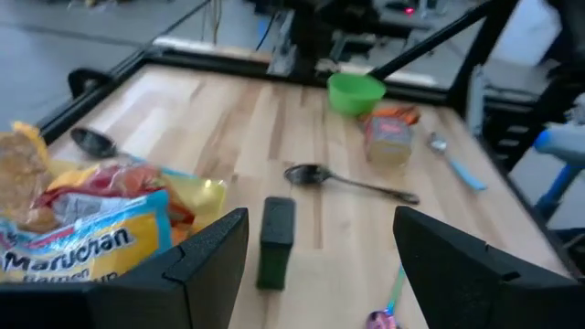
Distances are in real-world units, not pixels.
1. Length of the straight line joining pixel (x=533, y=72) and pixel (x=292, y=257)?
4809 mm
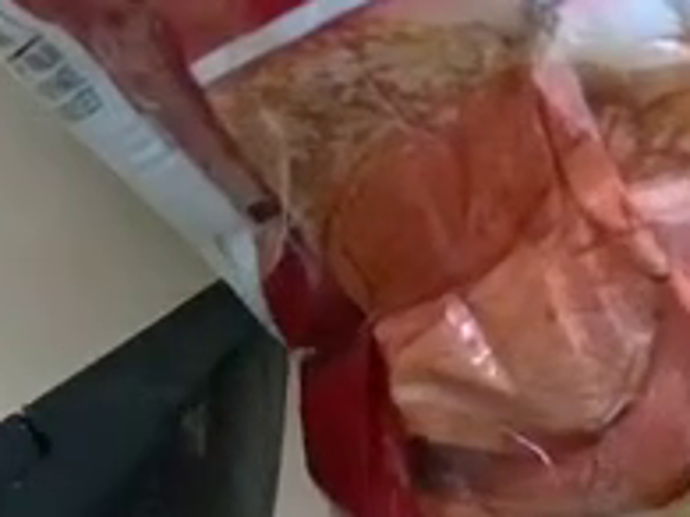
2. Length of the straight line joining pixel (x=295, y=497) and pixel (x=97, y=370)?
52 mm
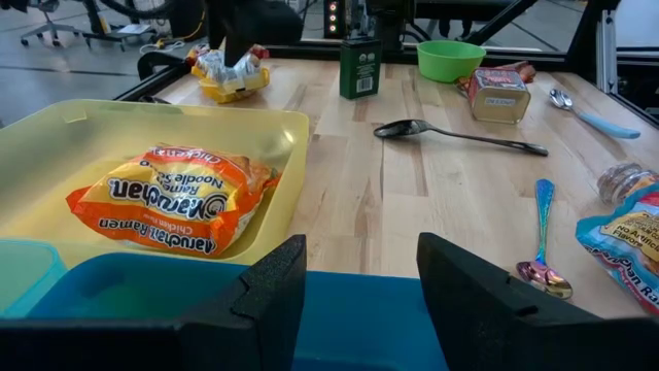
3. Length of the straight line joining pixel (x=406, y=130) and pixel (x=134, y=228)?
312 mm
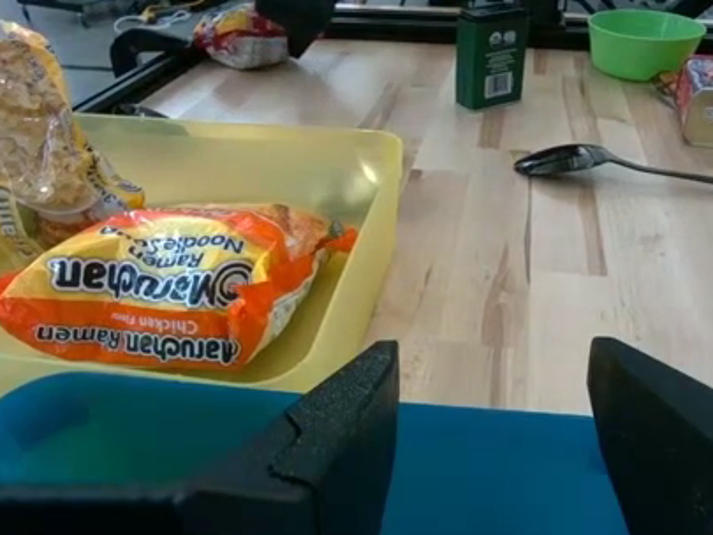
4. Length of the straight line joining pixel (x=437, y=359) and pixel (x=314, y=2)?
407 mm
